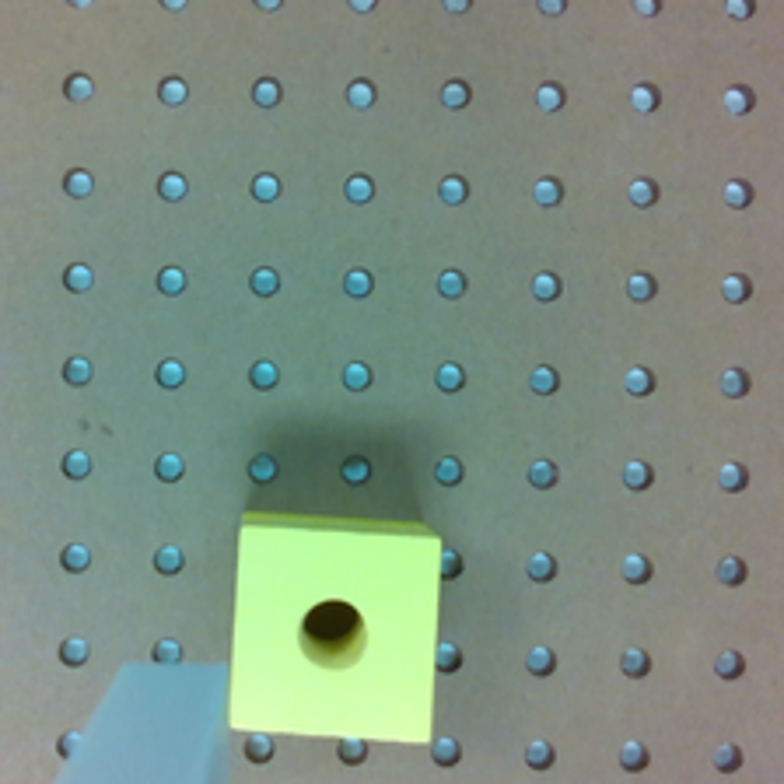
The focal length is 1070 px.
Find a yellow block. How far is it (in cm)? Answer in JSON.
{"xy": [337, 617], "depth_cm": 28.5}
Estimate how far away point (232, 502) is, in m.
0.29
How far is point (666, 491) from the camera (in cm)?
28.9
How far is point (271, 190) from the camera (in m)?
0.29
